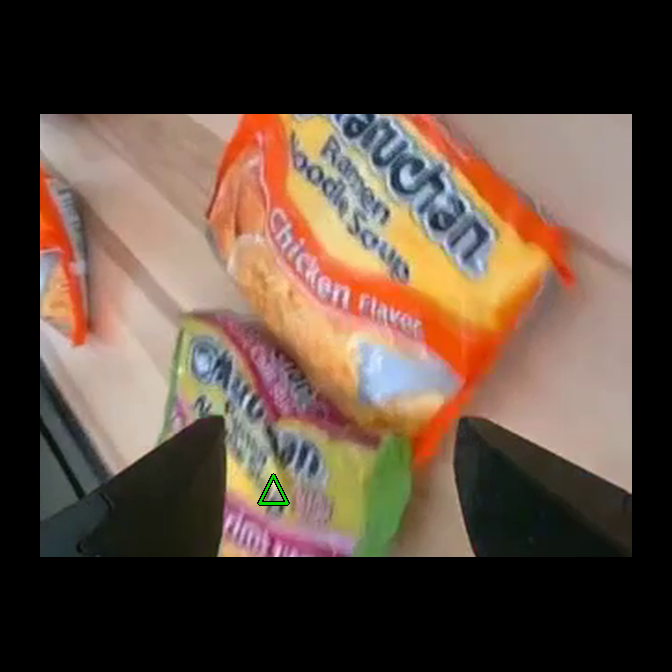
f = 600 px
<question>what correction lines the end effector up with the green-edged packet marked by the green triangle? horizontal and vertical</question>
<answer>17 millimetres to the left and 73 millimetres down, roughly.</answer>
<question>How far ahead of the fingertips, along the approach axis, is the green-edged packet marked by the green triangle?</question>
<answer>93 millimetres along the approach axis.</answer>
